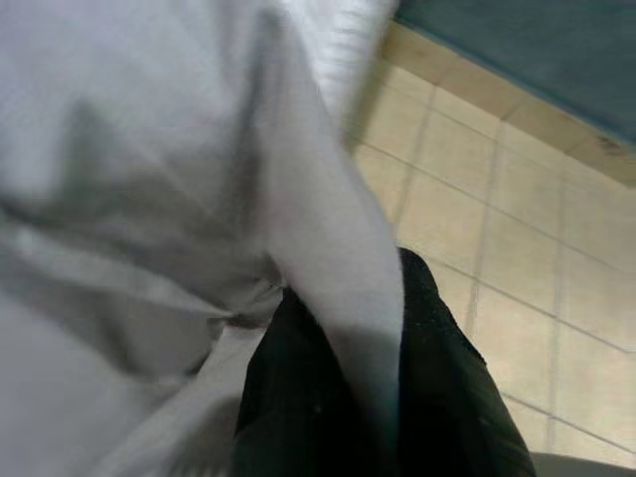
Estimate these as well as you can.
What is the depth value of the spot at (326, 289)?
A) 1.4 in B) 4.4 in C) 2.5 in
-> C)
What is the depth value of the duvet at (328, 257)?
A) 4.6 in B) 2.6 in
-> B)
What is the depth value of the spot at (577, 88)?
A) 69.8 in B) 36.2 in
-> B)
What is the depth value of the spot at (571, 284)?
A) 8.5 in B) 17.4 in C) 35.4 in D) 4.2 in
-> C)
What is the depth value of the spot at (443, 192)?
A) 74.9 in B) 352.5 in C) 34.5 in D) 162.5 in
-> C)
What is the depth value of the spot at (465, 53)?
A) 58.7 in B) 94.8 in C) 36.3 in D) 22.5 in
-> C)
